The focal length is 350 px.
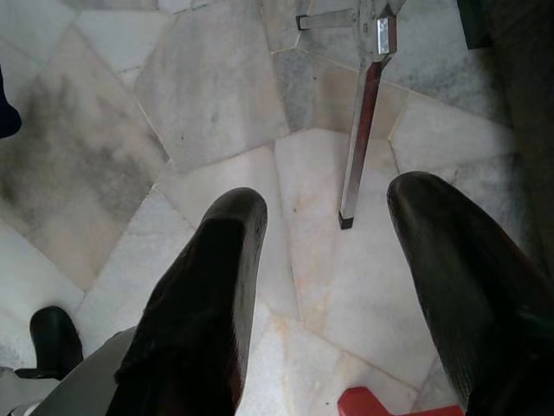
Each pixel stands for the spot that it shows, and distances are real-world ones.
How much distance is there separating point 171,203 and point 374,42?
1.499ft

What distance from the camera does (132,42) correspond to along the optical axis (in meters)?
0.688

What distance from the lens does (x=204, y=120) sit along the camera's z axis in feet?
2.234

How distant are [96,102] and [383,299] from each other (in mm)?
672

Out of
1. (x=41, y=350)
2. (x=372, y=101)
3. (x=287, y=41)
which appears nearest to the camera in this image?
(x=372, y=101)

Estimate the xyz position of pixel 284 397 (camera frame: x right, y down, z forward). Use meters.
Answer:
(0.009, 0.359, 0.643)

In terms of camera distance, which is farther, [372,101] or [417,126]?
[417,126]

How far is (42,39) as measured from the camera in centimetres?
67.9

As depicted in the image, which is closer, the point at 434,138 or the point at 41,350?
the point at 41,350

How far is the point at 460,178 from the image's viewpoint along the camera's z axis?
70.3 cm

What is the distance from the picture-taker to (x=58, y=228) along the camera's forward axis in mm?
648

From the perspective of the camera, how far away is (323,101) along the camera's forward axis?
0.696 metres

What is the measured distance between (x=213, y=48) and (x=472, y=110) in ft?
1.776

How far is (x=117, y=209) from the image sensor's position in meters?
0.657

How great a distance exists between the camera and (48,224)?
0.647 metres

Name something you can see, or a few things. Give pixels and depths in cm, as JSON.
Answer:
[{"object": "floor", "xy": [174, 130], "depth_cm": 67.6}]

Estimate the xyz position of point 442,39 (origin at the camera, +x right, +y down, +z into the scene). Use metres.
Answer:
(0.340, -0.340, 0.725)

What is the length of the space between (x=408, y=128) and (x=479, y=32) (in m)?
0.228
